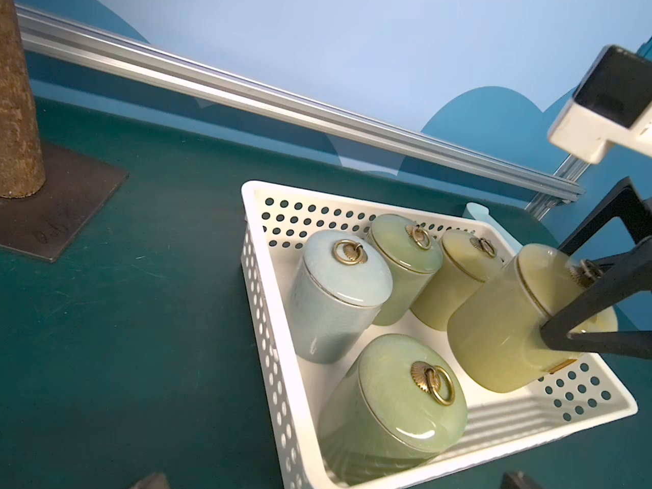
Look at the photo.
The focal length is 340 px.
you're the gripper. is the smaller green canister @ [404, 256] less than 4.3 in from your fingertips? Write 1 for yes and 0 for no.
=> 0
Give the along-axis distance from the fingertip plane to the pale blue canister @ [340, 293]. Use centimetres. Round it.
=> 16 cm
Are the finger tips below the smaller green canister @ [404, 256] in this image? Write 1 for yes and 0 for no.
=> 1
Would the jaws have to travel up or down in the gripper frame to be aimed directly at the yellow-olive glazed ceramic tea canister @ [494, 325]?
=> down
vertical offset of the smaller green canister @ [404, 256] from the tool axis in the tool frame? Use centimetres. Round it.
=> 3 cm down
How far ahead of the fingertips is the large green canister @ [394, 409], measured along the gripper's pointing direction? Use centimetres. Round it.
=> 8 cm
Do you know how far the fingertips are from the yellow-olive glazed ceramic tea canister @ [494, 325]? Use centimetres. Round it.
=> 18 cm
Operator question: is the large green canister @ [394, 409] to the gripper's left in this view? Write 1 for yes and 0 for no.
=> 0
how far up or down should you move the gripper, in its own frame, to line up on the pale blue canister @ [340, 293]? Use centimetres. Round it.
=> 3 cm down
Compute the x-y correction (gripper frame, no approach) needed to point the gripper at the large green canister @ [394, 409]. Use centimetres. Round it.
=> 3 cm right, then 6 cm down
